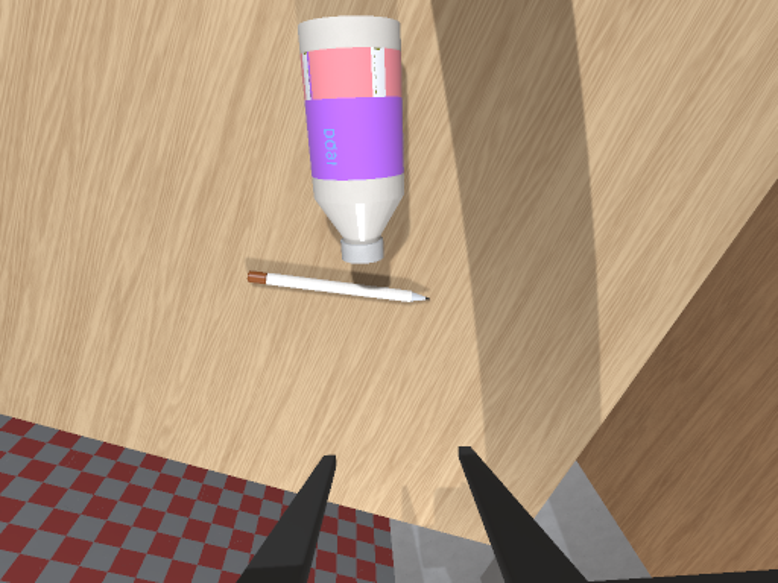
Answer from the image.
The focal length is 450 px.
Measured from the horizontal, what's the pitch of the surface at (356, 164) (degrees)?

2

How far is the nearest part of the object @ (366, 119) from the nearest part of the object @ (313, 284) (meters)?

0.032

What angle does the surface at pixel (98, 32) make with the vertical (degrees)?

90

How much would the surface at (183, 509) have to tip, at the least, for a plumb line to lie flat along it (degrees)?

0

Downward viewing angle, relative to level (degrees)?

68

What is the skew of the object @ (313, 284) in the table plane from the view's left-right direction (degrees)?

9

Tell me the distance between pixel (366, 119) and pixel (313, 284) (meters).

0.138

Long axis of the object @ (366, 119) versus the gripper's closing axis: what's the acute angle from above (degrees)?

89

